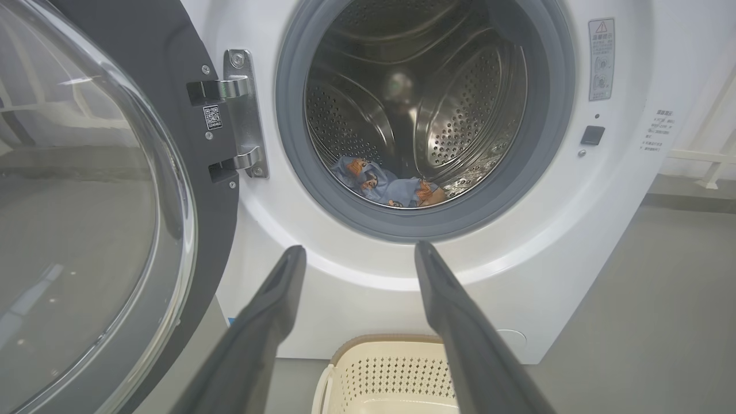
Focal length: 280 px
(1) quick check: point [567, 173] or point [538, 242] closer to cam?
Solution: Point [567, 173]
(2) quick check: point [484, 259] or point [641, 166] closer to cam?
Solution: Point [641, 166]
(3) quick check: point [612, 384] or point [534, 174] closer to cam?
Solution: Point [534, 174]
(4) What depth would a depth sensor at the camera report for point [528, 184], in cm? Roughly is fine.
Solution: Approx. 36 centimeters
(5) How far from point [528, 184] is point [612, 384], in cm? Roughly is fine.
Solution: Approx. 55 centimeters
(6) Determine the distance from point [534, 174] to point [641, 166]. I need it in cm. Roughly is fine.
Solution: Approx. 12 centimeters
(7) I'd like to know the distance between point [484, 259] and point [538, 242]. I need it in cm. Roughly is fine.
Solution: Approx. 8 centimeters
